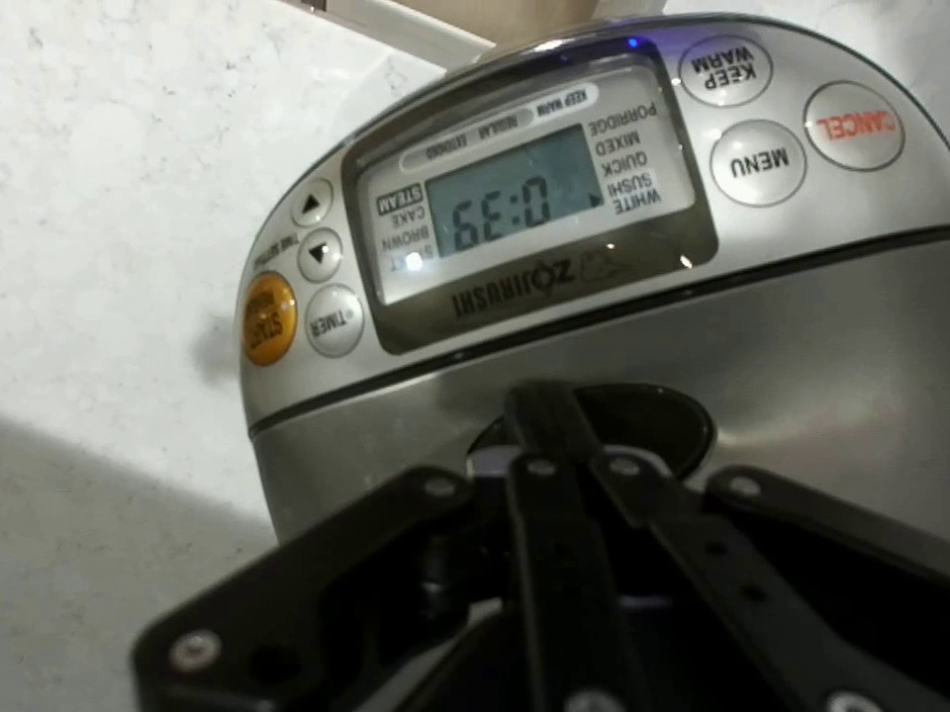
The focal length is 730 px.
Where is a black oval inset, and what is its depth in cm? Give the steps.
Location: (655, 420)
Edge pixels: (578, 388), (707, 449)
Size in the image = √((707 − 578)² + (449 − 388)²) = 143 px
True size ≈ 3.2 cm
Depth = focal length × true size / size in the image = 730 × 3.2 / 143 = 16.3 cm
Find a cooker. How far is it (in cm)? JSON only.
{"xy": [838, 336], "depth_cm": 16.1}
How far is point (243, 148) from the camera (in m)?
0.357
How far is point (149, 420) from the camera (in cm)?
43.7
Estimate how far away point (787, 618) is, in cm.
8.3
